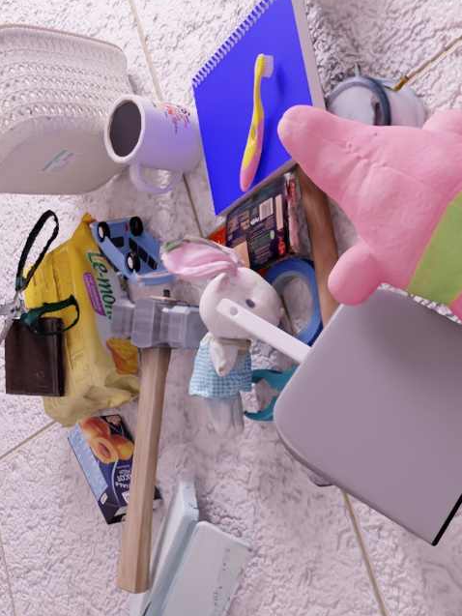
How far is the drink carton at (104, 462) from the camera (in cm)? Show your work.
Edges: (78, 422), (123, 519)
Actual size across the view ≈ 12.8 cm
Size in pixels = sqrt((123 - 78)^2 + (519 - 422)^2) = 107 px
Focal length ≈ 890 px
Depth = focal length * actual size / size in pixels = 890 * 12.8 / 107 = 106.5 cm
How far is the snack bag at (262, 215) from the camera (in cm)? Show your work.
Edges: (291, 172), (254, 270)
Actual size across the view ≈ 10.4 cm
Size in pixels = sqrt((291 - 254)^2 + (270 - 172)^2) = 105 px
Depth = focal length * actual size / size in pixels = 890 * 10.4 / 105 = 88.2 cm
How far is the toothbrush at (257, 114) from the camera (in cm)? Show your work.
Edges: (265, 54), (246, 191)
Actual size across the view ≈ 13.3 cm
Size in pixels = sqrt((265 - 246)^2 + (191 - 54)^2) = 138 px
Depth = focal length * actual size / size in pixels = 890 * 13.3 / 138 = 85.8 cm
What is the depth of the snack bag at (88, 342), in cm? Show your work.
Edges: (86, 213), (118, 406)
Actual size across the view ≈ 24.8 cm
Size in pixels = sqrt((118 - 86)^2 + (406 - 213)^2) = 196 px
Depth = focal length * actual size / size in pixels = 890 * 24.8 / 196 = 112.6 cm
